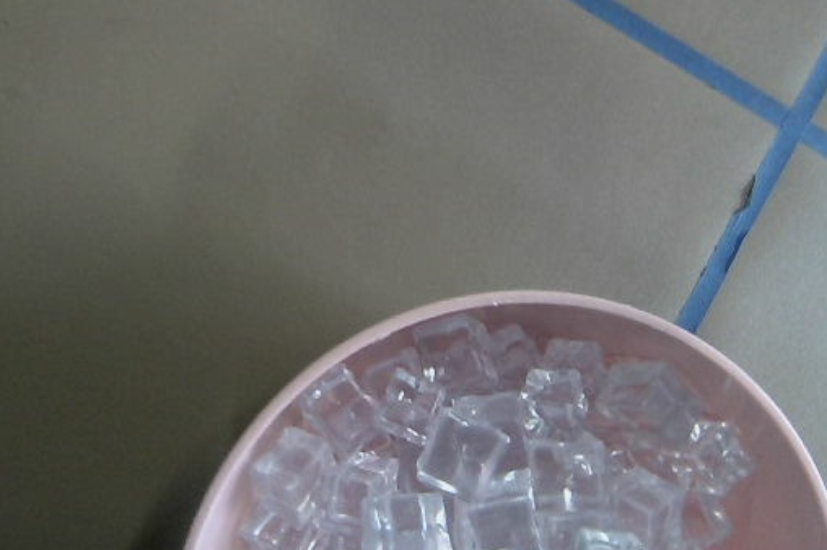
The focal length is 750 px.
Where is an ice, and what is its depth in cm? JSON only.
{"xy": [406, 524], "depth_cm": 24.6}
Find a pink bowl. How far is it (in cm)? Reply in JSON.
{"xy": [785, 545], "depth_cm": 24.2}
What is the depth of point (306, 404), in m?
0.27
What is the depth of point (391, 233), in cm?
31.4
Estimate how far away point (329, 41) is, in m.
0.31
